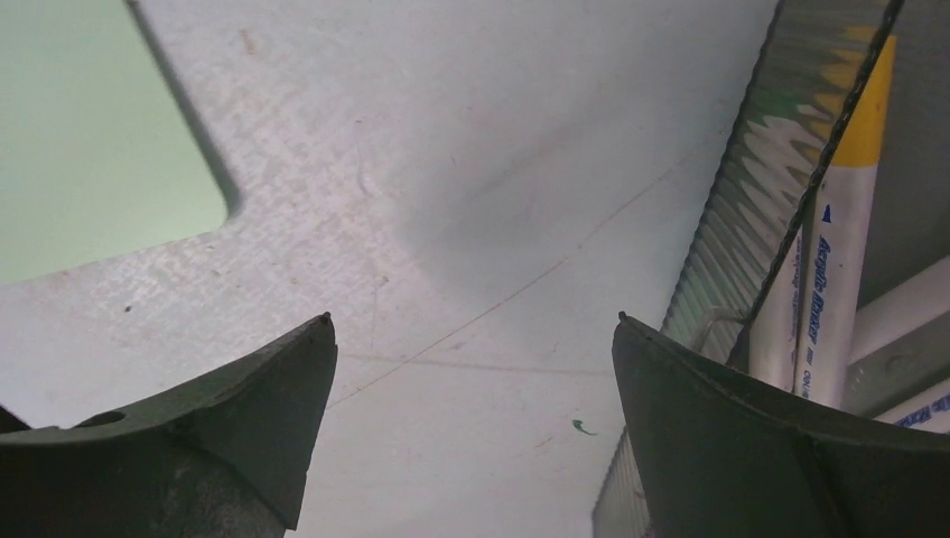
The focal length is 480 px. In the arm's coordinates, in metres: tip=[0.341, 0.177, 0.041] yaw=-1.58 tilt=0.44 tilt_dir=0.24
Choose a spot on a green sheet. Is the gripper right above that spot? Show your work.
Green sheet: pixel (110, 191)
Where the gripper would land: (484, 278)
Error right in the picture ≈ -0.139 m
Error up in the picture ≈ 0.029 m
Picture right, in the arm's axes = (cos(yaw), sin(yaw)) = (cos(-1.58), sin(-1.58)) = (-0.009, -1.000)
Picture up, in the arm's axes = (-sin(yaw), cos(yaw)) = (1.000, -0.009)
Move = error right * picture right + error up * picture up = -0.139 * (-0.009, -1.000) + 0.029 * (1.000, -0.009) = (0.030, 0.139) m
New position = tip + move = (0.341, 0.177) + (0.030, 0.139) = (0.371, 0.316) m
Length of the move = sqrt(0.030^2 + 0.139^2) = 0.142 m
Lined up (within 0.02 m)? 0.142 >= 0.02, so no
